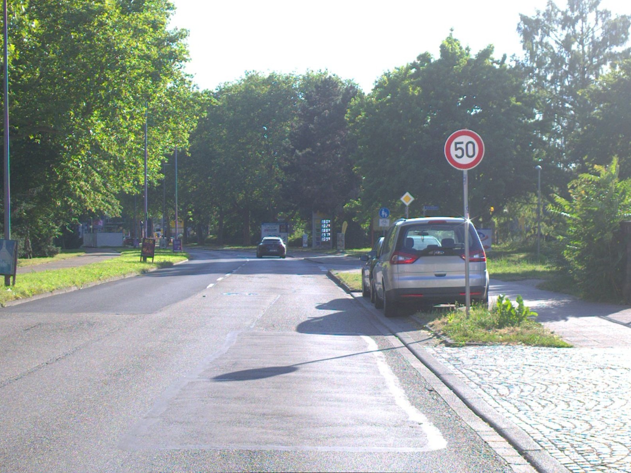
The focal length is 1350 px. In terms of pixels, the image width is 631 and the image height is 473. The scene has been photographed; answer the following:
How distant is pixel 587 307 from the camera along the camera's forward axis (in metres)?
23.4

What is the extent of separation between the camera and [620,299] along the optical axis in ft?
82.3

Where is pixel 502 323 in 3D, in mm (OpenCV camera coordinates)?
(2629, 1213, 19011)

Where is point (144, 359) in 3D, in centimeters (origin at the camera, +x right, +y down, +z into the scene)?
(-194, 138, 1529)

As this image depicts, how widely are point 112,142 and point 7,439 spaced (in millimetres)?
54659

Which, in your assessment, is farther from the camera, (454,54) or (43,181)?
(454,54)

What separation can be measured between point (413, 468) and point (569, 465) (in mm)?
984

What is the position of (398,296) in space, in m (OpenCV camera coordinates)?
(1.44, 1.04, 23.59)

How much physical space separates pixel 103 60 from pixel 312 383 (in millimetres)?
41773

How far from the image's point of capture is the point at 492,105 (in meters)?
78.9

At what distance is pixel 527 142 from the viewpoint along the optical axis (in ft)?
253

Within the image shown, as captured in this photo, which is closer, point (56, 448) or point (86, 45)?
point (56, 448)

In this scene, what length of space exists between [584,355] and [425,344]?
2880mm

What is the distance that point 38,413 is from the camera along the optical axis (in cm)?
1076

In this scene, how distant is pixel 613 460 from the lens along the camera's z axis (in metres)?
8.59

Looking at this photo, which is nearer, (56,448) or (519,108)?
(56,448)

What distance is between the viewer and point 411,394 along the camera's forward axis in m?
12.2

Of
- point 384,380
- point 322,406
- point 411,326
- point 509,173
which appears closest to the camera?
point 322,406

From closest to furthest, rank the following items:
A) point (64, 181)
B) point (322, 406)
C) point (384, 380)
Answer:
point (322, 406), point (384, 380), point (64, 181)

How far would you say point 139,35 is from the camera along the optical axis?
203ft

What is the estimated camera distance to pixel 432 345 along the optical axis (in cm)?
1742

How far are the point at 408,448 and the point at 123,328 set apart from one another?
11.1 metres

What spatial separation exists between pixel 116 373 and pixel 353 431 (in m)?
4.53
